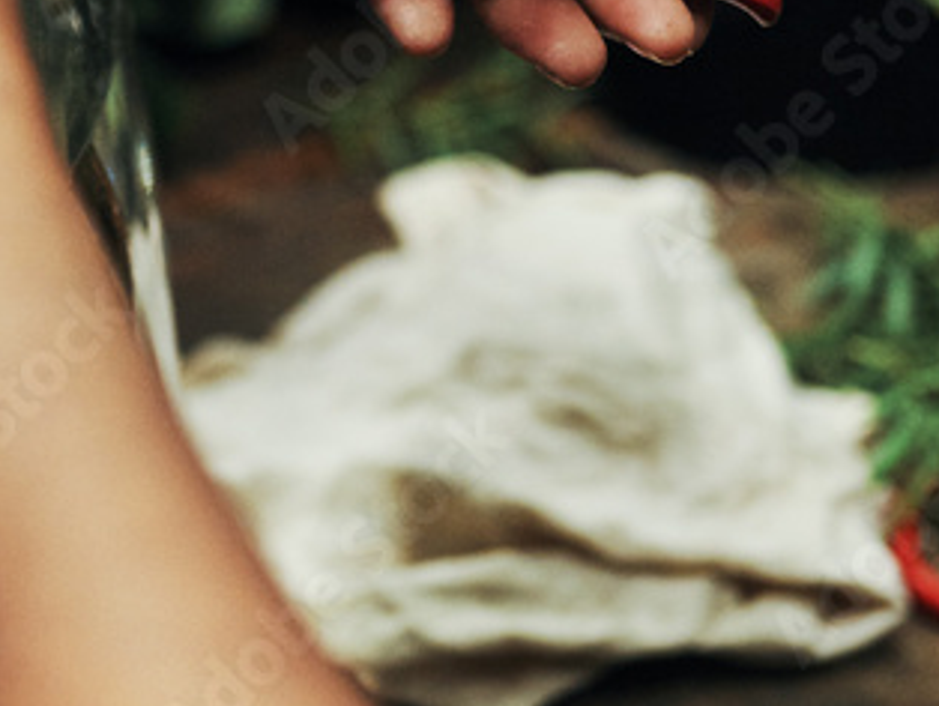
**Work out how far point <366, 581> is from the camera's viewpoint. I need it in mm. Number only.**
744

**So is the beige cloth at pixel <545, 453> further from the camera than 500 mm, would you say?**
yes

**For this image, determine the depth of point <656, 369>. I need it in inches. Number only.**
31.0

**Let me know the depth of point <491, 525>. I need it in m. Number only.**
0.750

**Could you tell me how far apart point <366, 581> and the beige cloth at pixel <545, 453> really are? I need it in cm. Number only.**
6.8

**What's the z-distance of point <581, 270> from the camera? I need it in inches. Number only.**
32.2

